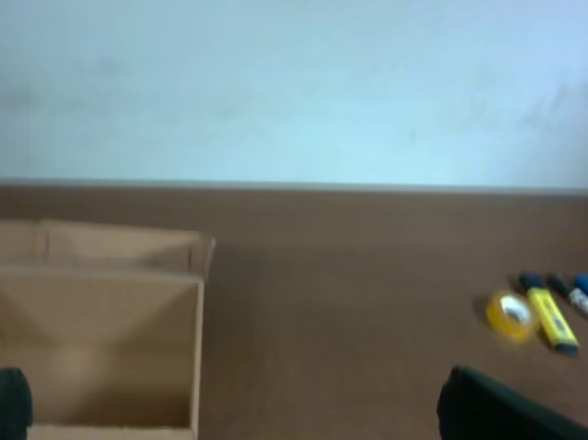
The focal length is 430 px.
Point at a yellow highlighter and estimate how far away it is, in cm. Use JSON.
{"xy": [553, 322], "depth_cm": 49.4}
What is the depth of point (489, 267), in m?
0.579
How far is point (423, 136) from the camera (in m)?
0.674
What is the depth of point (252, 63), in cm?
56.4
